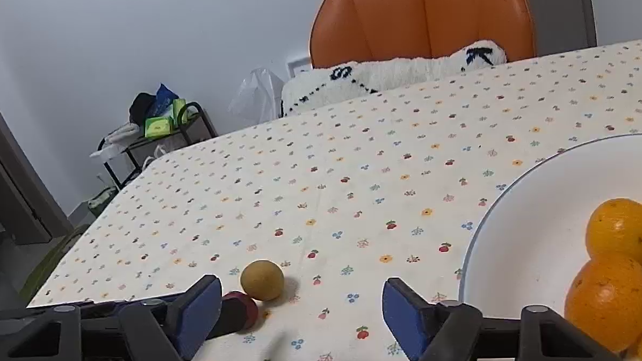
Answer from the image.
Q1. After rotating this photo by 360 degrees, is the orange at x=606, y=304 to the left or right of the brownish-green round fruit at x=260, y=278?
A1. Right

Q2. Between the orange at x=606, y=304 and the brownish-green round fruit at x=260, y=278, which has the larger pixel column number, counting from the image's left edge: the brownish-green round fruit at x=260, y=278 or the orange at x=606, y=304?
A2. The orange

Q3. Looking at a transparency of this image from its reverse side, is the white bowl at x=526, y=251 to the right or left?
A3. Left

